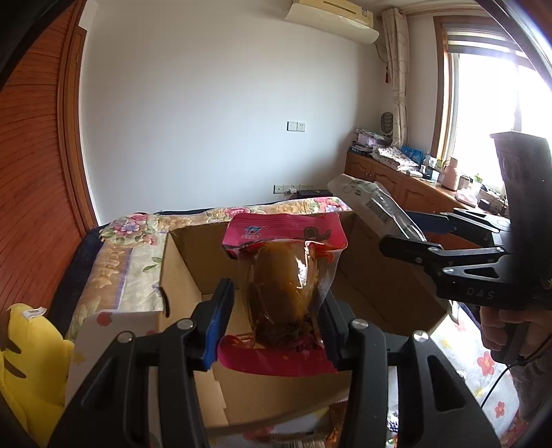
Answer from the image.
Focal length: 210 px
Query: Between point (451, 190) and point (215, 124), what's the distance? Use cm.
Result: 191.7 cm
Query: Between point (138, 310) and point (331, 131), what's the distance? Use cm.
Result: 201.6 cm
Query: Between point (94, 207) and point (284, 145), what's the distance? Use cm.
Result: 187.9 cm
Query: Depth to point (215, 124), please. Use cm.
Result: 153.2 cm
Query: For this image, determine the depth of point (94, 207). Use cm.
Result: 143.1 cm
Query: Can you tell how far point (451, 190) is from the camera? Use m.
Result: 1.145 m
